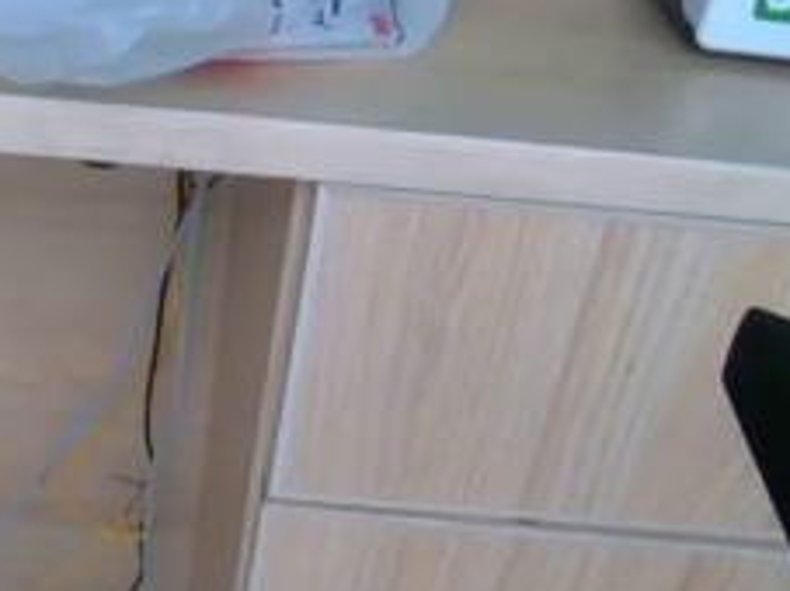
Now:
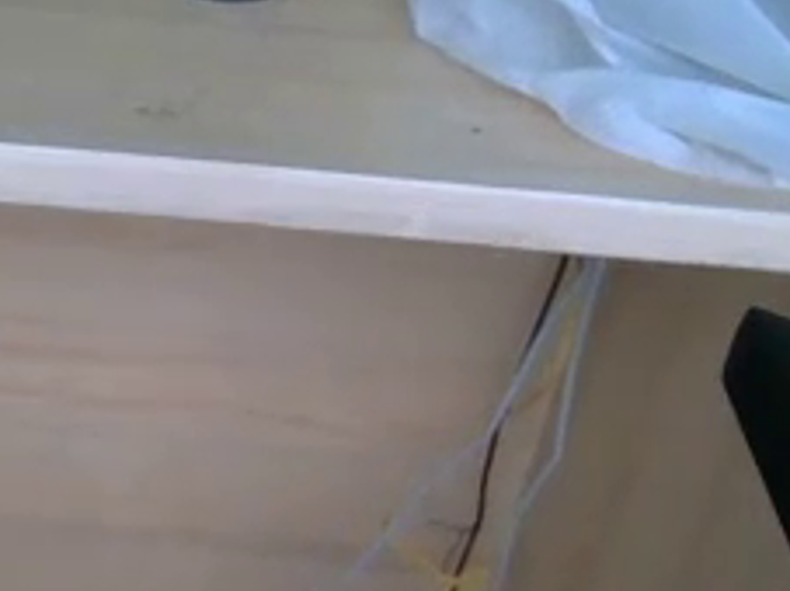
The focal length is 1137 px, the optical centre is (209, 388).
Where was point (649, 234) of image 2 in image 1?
out of view
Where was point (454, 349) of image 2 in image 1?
[95, 302]
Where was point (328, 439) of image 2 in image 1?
out of view
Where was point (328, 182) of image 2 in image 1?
out of view
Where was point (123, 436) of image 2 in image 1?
out of view
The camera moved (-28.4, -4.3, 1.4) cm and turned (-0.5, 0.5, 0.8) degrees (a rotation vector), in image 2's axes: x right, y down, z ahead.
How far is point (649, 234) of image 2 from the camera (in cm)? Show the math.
In image 1: out of view, so can't triangulate
Estimated depth ≈ 30.9 cm
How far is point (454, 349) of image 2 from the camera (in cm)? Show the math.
In image 1: (95, 302)
Lens distortion: small
Without the rotation = (95, 302) rotated by (0.5, -0.5, -0.8) degrees = (84, 294)
Shift in x = 84 - 454 = -370 px
Pixels from centre = 84 - 209 = -125 px
Depth = (focal length * move right - pixels from centre * move ahead) / shift = (1137 * (-28.4) - (-125) * 1.4) / (-370) = (-32290.8 - (-175)) / (-370) = -32115.8 / (-370) = 86.8 cm
